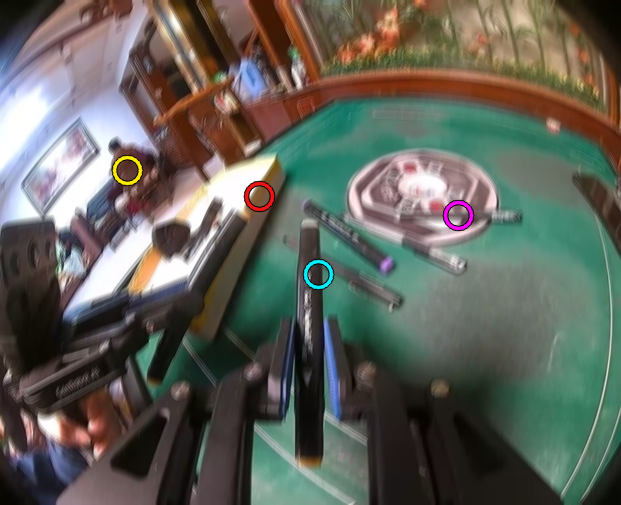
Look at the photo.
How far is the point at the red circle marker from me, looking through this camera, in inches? about 11.9 inches
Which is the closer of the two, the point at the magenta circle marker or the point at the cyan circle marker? the point at the cyan circle marker
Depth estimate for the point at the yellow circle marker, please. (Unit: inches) about 87.1 inches
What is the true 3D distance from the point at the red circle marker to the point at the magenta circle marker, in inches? about 9.5 inches
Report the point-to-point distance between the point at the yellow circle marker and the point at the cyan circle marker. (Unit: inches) about 130.6 inches
